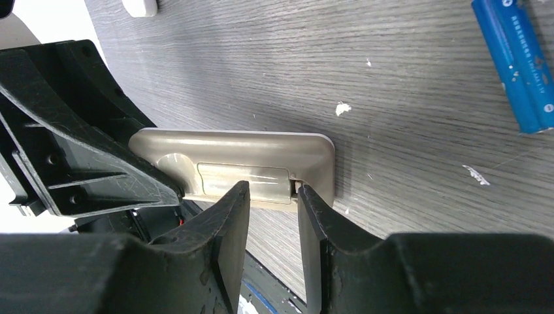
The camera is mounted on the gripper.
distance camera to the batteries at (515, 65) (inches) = 3
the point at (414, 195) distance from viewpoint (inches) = 5
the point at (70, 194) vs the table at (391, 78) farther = point at (70, 194)
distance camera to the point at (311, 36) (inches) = 6
